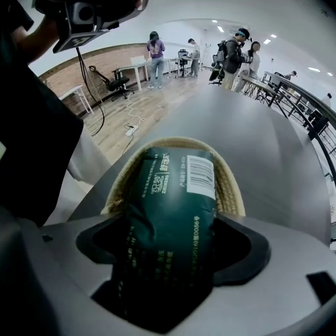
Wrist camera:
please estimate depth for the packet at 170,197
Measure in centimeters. 9.6 cm
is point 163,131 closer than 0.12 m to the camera no
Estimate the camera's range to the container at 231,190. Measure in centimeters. 10.1 cm
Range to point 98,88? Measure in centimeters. 192.0 cm
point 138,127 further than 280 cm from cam no
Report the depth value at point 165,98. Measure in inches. 80.5 in
